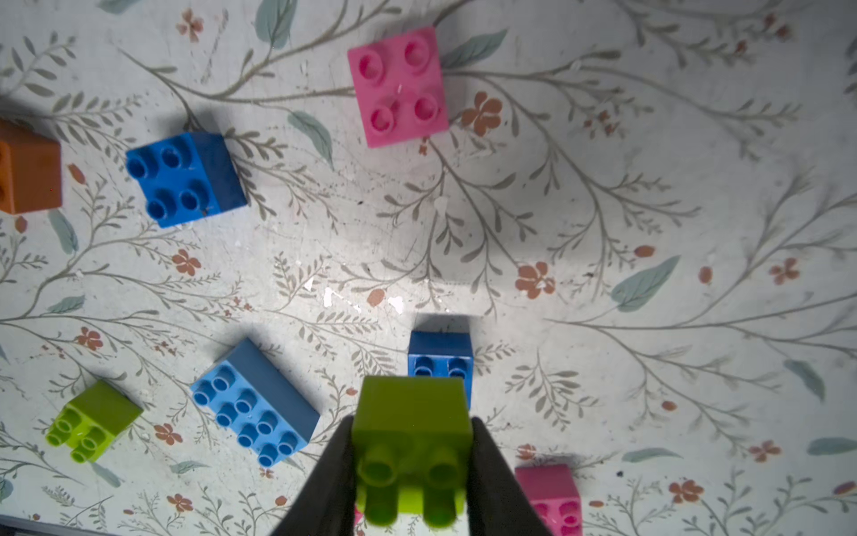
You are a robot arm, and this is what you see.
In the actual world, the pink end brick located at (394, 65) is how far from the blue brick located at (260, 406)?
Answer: ~6.6 in.
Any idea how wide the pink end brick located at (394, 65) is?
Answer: ~1.2 in.
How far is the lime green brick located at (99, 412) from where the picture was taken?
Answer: ~7.0 in.
